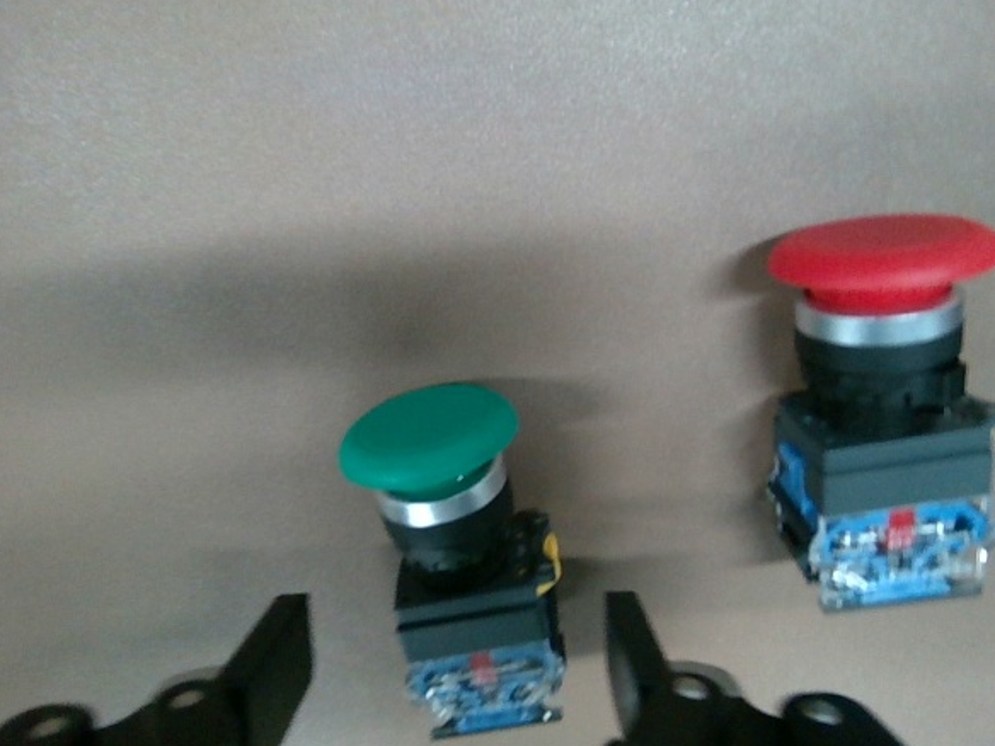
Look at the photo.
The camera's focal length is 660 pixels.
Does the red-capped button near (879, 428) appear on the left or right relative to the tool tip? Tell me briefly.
Relative to the gripper, the red-capped button near (879, 428) is on the right.
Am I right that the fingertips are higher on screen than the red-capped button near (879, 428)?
No.
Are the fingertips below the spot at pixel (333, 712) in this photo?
No.
